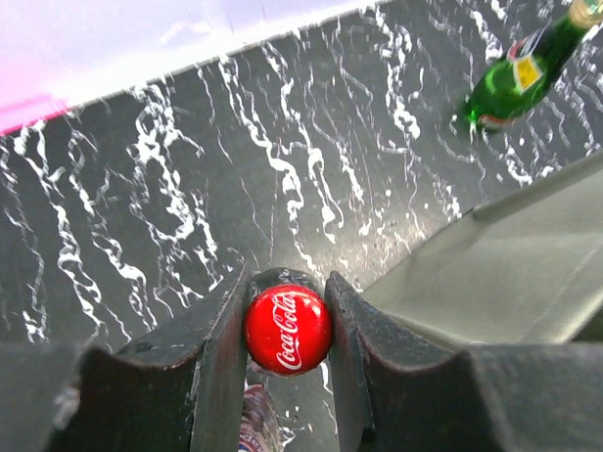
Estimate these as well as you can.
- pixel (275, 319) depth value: 92 mm
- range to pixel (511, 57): 399 mm
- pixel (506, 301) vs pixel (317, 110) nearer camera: pixel (506, 301)
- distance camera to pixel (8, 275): 444 mm
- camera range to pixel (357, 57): 513 mm
